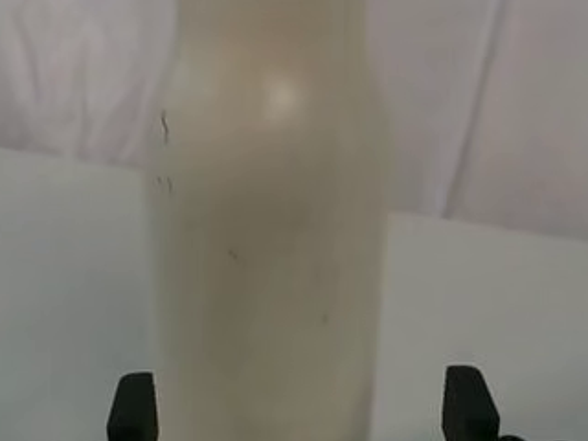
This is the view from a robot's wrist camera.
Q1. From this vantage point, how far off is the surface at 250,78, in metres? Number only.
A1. 0.152

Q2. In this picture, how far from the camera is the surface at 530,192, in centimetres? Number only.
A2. 53.6

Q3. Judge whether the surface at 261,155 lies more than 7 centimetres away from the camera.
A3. yes

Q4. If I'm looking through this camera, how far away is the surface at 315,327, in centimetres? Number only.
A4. 17.4

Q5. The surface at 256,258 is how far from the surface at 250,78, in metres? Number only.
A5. 0.040

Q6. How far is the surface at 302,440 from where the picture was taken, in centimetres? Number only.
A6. 18.6

